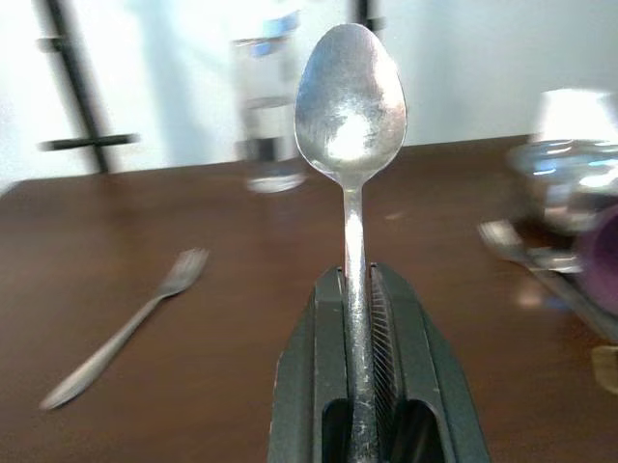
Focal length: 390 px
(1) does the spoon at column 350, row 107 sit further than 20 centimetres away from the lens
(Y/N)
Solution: N
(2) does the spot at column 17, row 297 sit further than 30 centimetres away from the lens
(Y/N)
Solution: Y
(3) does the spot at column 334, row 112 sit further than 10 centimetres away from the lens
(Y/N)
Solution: Y
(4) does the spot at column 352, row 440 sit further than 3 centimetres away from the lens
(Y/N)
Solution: Y
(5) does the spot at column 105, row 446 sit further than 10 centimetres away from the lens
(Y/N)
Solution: Y
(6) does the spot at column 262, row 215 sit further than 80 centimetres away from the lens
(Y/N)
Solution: N
